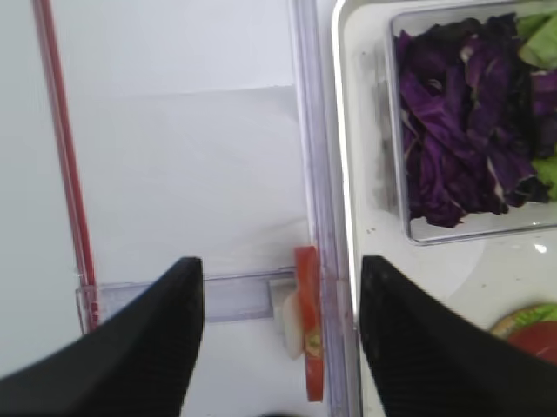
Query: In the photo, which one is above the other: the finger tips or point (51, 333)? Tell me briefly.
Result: In the photo, the finger tips are above point (51, 333).
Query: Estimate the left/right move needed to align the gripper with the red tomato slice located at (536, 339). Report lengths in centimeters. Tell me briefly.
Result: My estimate is 17.3cm to the right.
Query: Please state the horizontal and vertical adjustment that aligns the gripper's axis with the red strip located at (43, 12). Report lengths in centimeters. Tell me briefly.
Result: You'd move 15.0cm to the left and 7.5cm up.
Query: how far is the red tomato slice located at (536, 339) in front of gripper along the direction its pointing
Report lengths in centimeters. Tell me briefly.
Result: It's 12.7cm.
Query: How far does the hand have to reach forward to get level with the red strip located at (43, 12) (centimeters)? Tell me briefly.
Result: The red strip located at (43, 12) is 19.6cm ahead.
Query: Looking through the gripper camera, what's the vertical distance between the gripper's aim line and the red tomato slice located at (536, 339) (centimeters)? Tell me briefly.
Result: Shift 13.0cm down to line up.
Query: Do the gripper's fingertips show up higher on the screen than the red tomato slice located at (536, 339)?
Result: Yes.
